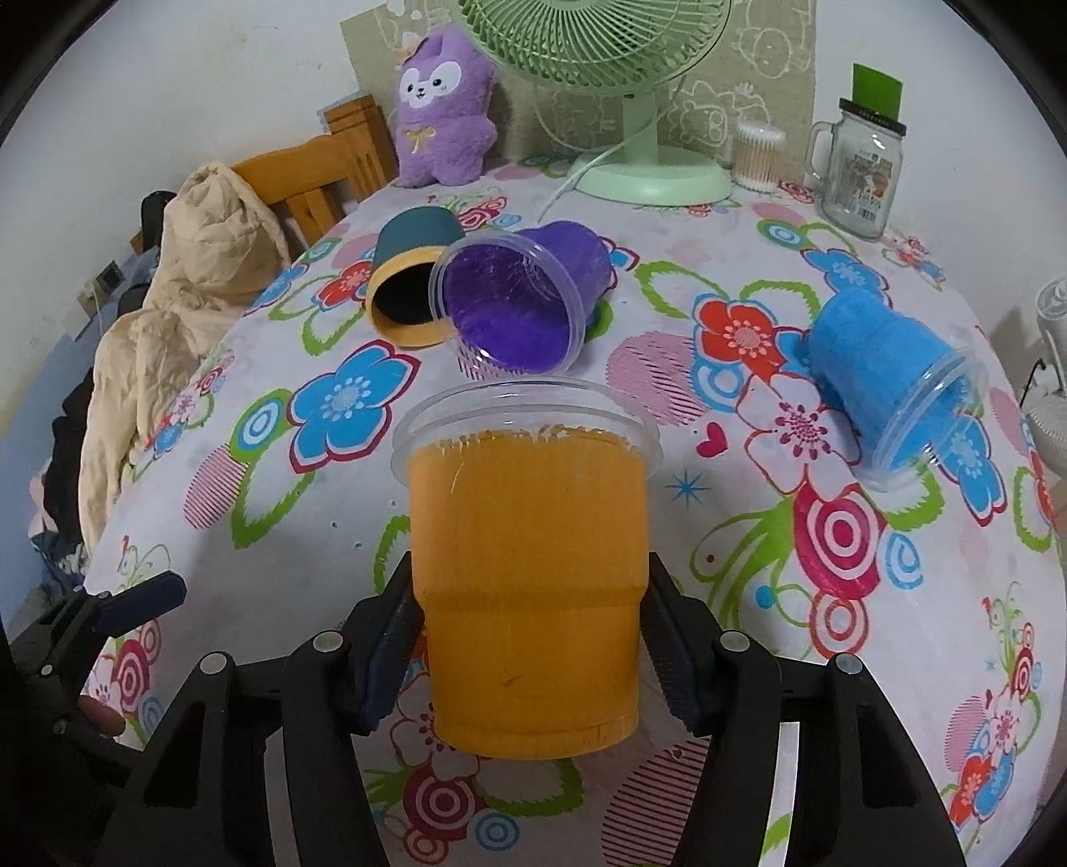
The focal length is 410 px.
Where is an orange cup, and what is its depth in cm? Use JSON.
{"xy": [527, 567], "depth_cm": 8.0}
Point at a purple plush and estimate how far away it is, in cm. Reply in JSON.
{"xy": [444, 114], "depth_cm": 33.4}
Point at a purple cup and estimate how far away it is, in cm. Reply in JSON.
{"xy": [527, 301], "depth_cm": 22.5}
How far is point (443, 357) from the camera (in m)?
0.224
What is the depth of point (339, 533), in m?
0.171
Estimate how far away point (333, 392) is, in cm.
22.5
